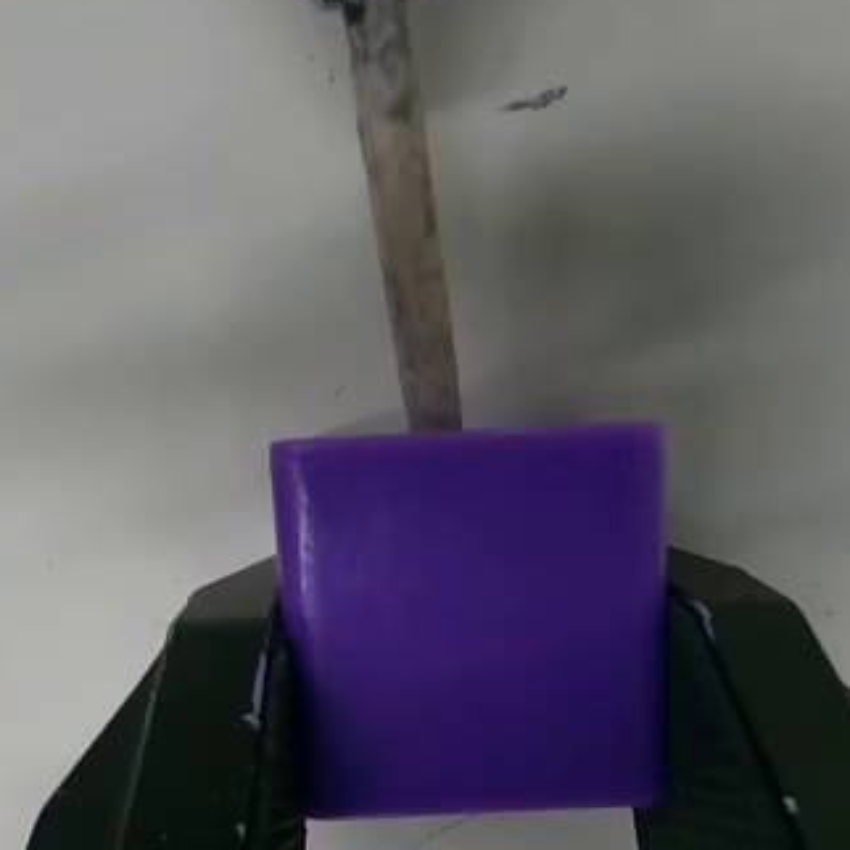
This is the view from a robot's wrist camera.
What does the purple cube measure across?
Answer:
around 2.8 cm
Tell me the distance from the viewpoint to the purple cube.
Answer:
around 7.5 cm
